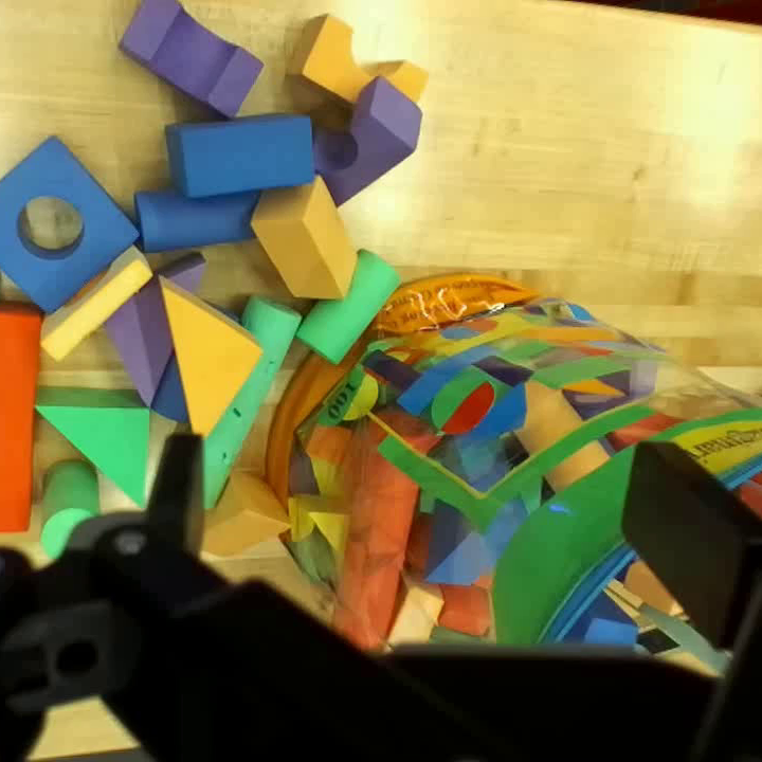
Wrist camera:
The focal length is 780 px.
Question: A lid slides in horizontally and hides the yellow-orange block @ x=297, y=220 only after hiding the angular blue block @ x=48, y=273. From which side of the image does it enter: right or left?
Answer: left

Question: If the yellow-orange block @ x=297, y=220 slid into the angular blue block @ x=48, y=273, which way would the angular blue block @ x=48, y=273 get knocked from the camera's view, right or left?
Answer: left

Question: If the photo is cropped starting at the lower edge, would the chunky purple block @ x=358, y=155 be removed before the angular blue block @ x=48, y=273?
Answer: no

